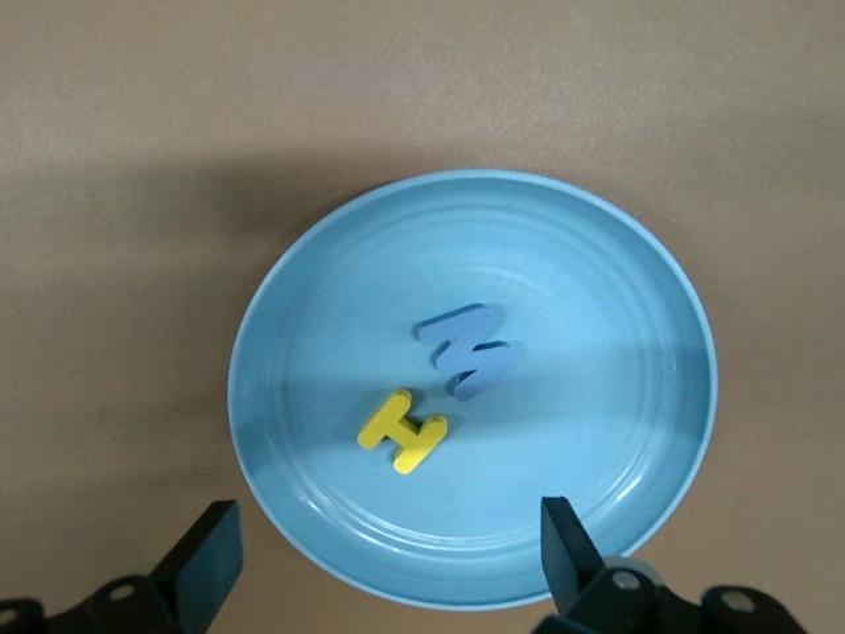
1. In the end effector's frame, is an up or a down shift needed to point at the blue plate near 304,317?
Move up.
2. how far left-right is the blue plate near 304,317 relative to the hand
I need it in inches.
Approximately 1.5 in to the left.
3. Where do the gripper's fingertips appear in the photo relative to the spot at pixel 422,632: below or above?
The gripper's fingertips appear above the spot at pixel 422,632 in the photo.
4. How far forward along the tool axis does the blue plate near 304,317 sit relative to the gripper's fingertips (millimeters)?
53 mm ahead.
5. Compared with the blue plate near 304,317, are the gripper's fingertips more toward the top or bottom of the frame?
The gripper's fingertips are nearer the bottom of the frame than the blue plate near 304,317.
